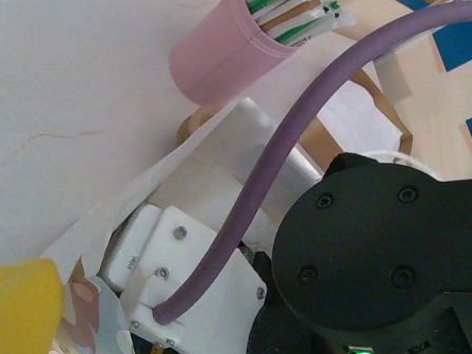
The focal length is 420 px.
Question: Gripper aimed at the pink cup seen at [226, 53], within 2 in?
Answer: No

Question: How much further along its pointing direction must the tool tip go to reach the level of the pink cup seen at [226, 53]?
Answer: 39.3 cm

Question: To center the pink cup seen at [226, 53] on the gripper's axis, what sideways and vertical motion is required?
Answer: Left 4.4 cm; down 6.3 cm

